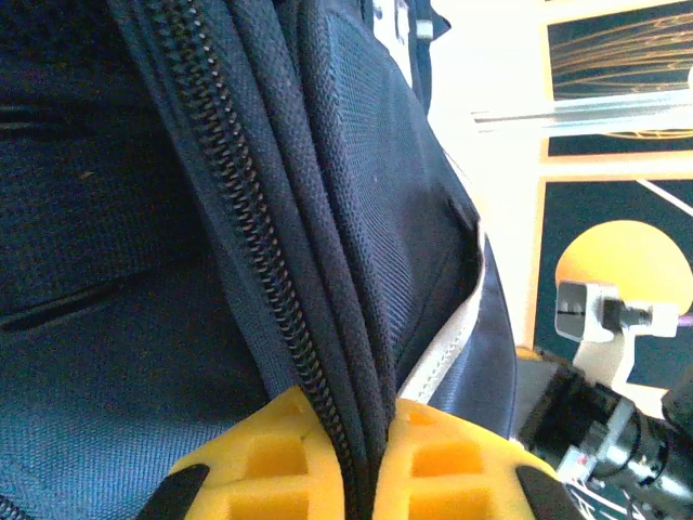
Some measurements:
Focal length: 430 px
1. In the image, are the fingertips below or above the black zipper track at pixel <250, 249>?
In the image, the fingertips are below the black zipper track at pixel <250, 249>.
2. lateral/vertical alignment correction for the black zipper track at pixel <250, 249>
1.6 cm left and 4.4 cm up should do it.
